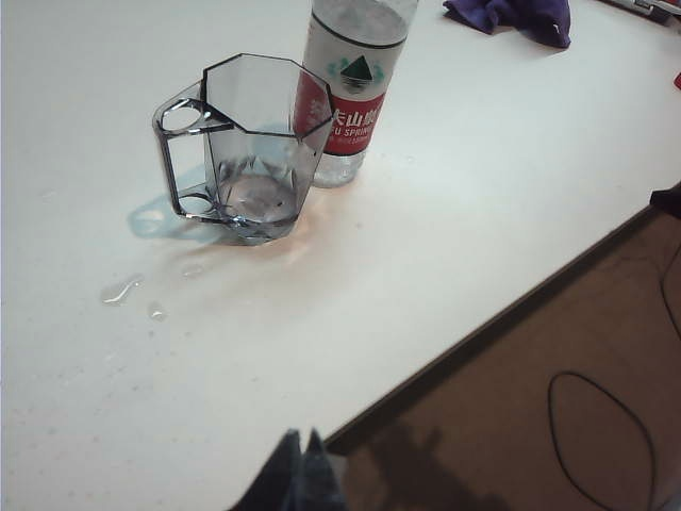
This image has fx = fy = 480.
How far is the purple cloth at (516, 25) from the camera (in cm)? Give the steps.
Physical size ≈ 13.6 cm
Edges: (464, 25), (569, 25)
Size in pixels = 569 - 464 = 105 px
Distance from the camera = focal length · physical size / size in pixels = 480 · 13.6 / 105 = 62.2 cm
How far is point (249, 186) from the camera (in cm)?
31.5
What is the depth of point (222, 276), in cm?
32.9
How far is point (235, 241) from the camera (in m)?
0.349
